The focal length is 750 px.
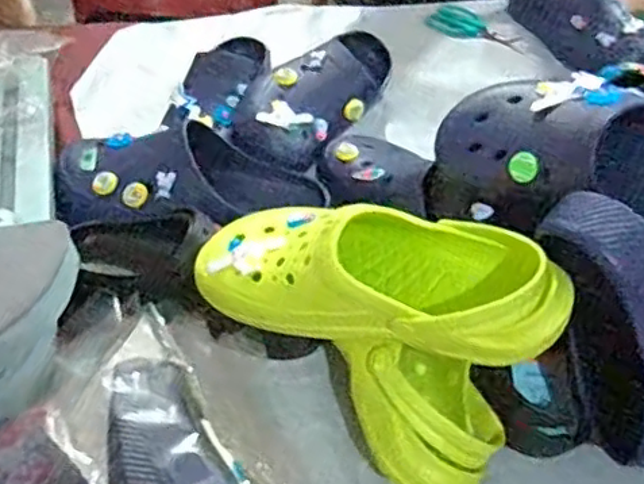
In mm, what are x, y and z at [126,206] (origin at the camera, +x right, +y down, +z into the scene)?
(-190, -35, 729)

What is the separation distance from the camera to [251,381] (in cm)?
62.8

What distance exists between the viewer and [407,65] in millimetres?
1015

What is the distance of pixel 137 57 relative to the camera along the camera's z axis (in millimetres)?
996

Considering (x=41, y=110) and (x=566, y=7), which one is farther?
(x=566, y=7)

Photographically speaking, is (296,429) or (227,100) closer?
(296,429)

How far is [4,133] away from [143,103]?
0.661 feet

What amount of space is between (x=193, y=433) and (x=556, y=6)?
829 millimetres

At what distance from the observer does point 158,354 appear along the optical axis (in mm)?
559

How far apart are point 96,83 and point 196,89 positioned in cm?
16.3

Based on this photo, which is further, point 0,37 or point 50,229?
point 0,37

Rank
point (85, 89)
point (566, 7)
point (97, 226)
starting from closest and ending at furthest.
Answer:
point (97, 226) < point (85, 89) < point (566, 7)

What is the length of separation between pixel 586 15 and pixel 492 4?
0.17 m

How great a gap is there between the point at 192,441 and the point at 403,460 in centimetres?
15.8

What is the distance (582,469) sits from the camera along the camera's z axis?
0.62 m

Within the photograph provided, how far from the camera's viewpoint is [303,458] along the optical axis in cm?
60.8

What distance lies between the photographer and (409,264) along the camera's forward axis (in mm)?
594

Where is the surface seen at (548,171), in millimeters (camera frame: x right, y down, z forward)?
(175, -55, 575)

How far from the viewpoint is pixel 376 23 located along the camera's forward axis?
3.567ft

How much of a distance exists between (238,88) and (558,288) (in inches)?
18.36

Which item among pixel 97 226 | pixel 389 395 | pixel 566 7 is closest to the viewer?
pixel 389 395

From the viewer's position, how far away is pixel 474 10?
3.663ft

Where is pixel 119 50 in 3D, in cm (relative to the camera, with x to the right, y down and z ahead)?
(-27.1, -25.6, 99.5)
